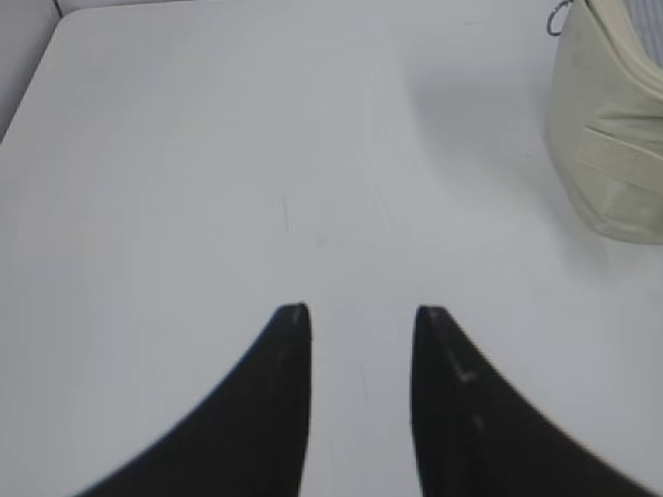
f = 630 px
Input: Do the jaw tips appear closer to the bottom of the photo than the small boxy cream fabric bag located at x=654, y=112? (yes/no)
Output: Yes
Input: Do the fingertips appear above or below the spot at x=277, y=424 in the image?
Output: Above
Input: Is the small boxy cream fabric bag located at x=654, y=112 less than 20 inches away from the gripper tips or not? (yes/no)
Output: Yes
